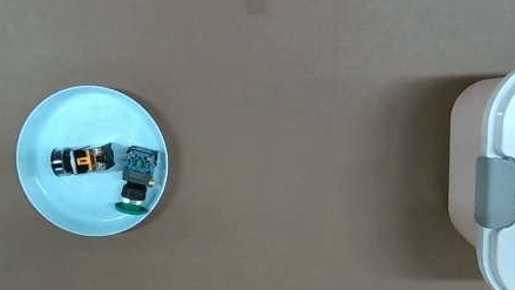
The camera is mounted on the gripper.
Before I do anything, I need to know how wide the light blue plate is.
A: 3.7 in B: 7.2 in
B
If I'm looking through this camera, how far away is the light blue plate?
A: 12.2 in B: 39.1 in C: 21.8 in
C
